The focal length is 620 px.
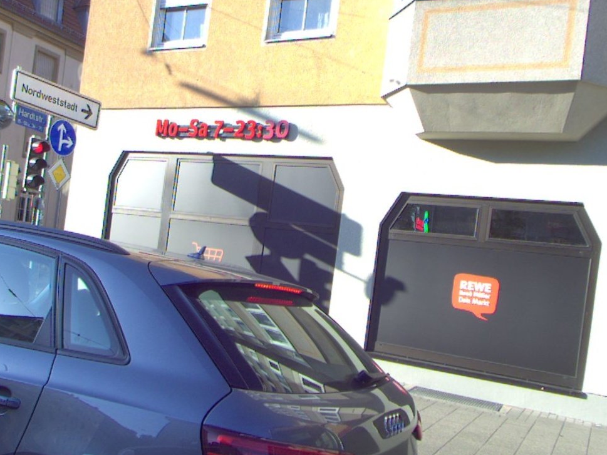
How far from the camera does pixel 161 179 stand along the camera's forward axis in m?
11.6

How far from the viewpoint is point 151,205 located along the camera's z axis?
1159 centimetres

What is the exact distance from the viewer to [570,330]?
856 centimetres

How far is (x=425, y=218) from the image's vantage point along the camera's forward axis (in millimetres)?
13705

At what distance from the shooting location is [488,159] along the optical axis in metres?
9.15

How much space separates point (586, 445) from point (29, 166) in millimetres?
29623

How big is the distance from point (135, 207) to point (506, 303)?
686cm

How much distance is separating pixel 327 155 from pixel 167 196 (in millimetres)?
3247

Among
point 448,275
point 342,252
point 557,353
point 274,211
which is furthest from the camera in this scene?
point 274,211

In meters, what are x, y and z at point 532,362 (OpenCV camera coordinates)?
(3.10, 1.80, 8.69)

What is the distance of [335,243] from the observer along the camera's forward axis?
9995 mm

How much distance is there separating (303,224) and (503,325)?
3415 millimetres

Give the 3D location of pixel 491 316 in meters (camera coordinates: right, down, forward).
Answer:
(2.62, 1.23, 8.96)

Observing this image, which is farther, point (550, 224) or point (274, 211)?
point (274, 211)

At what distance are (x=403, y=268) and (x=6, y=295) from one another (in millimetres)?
7382

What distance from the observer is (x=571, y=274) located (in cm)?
864

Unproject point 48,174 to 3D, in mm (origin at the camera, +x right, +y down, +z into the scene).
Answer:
(-4272, -860, 10063)

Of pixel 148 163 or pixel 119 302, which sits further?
pixel 148 163

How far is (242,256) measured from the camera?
10.7 meters

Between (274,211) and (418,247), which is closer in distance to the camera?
(418,247)

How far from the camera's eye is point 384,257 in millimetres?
9660

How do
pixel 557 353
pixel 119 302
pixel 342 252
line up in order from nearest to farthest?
pixel 119 302 < pixel 557 353 < pixel 342 252

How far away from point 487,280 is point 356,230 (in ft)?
6.74
